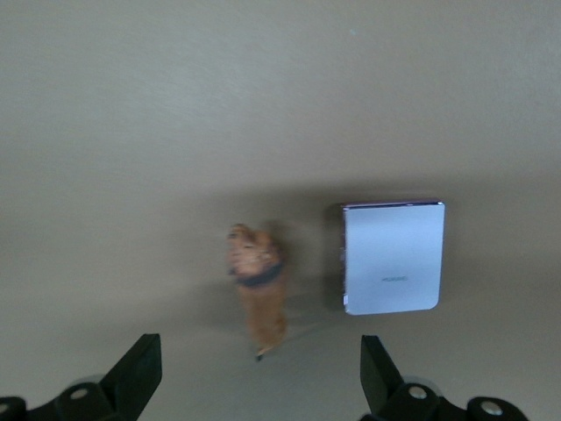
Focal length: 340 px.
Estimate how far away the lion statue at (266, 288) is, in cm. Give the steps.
Real size: about 3.4 cm
Edges: (238, 291), (286, 287)
Apparent size = sqrt((286 - 238)^2 + (291 - 287)^2) = 48 px
Depth = focal length * real size / apparent size = 340 * 3.4 / 48 = 24.1 cm
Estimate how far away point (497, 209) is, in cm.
26.5
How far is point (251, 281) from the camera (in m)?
0.219
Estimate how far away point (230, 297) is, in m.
0.280
